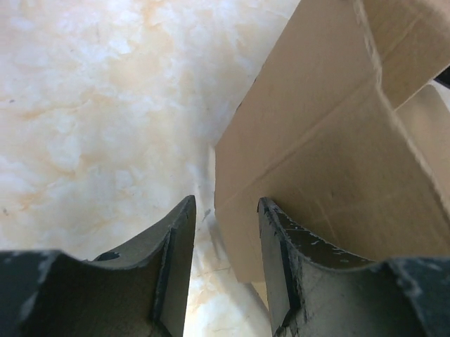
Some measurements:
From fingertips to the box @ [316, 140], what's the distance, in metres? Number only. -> 0.058
